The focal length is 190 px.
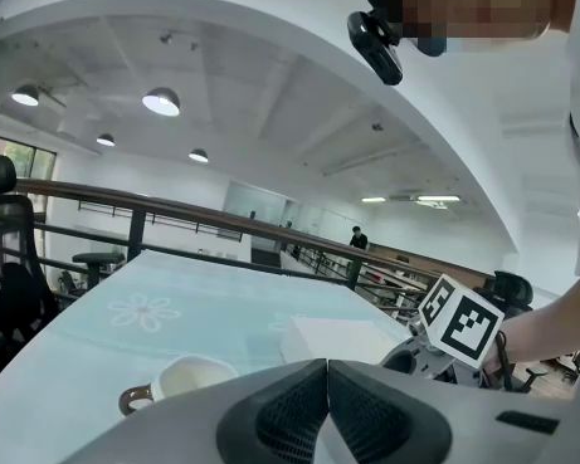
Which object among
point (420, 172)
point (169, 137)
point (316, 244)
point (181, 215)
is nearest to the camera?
point (181, 215)

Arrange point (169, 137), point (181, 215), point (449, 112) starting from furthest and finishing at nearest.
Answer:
point (169, 137) → point (449, 112) → point (181, 215)

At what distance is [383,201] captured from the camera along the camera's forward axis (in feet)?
18.430

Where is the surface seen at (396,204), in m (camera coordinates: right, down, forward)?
(3.315, -0.977, 5.445)

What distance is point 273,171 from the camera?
243.94 inches

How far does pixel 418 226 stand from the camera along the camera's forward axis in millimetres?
4754

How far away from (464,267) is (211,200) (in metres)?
7.366

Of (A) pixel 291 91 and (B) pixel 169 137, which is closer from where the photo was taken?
(A) pixel 291 91

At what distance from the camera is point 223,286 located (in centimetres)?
61.8

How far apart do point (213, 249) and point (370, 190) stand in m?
5.077

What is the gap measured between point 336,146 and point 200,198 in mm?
4160

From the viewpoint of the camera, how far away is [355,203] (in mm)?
5948

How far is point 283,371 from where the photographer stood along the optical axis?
0.080 m

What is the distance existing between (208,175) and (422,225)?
649.6cm

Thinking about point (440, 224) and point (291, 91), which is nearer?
point (291, 91)

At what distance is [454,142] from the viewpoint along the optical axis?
4.341 ft

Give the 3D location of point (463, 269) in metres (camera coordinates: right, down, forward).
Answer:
(4.335, 0.800, 3.509)

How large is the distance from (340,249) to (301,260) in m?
4.233

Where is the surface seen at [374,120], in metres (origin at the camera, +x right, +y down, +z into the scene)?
(1.490, -2.189, 3.217)

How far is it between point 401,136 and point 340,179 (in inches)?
115.70

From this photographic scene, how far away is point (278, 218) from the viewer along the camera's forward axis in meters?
6.593

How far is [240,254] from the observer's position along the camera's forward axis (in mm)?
5392

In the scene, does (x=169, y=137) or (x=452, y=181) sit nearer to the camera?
(x=452, y=181)
